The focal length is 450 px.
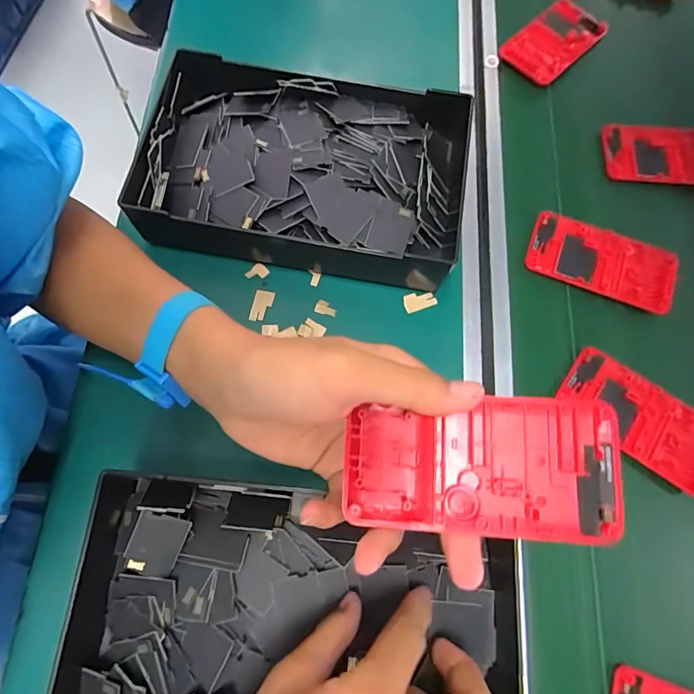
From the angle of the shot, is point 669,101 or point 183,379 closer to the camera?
point 183,379

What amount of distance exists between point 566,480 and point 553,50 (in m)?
0.463

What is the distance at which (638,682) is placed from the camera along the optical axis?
0.307m

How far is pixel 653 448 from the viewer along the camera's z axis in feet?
1.143

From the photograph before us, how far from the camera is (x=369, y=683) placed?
7.74 inches

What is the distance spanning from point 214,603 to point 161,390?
136 mm

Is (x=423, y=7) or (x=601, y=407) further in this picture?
(x=423, y=7)

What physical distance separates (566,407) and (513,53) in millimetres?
418

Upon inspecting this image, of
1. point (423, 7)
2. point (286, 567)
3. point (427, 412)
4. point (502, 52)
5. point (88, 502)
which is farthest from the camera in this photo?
point (423, 7)

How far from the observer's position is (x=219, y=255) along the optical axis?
0.378 metres

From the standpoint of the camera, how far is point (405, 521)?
8.11 inches

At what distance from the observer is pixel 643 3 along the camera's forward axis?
0.521m

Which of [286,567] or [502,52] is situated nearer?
[286,567]

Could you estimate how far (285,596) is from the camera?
280mm

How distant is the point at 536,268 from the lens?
0.390 meters

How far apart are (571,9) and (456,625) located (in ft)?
1.981

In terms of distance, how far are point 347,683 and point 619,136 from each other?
499 millimetres

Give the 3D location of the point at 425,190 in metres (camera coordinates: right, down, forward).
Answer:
(0.063, -0.126, 0.360)

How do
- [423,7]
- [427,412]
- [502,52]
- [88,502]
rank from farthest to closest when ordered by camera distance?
[423,7], [502,52], [88,502], [427,412]

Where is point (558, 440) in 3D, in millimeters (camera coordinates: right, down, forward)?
(96, 43, 209)

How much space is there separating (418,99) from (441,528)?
34.2 cm

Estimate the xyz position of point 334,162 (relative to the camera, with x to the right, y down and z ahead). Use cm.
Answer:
(-1.0, -14.6, 35.0)

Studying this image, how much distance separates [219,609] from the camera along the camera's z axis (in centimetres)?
27.1
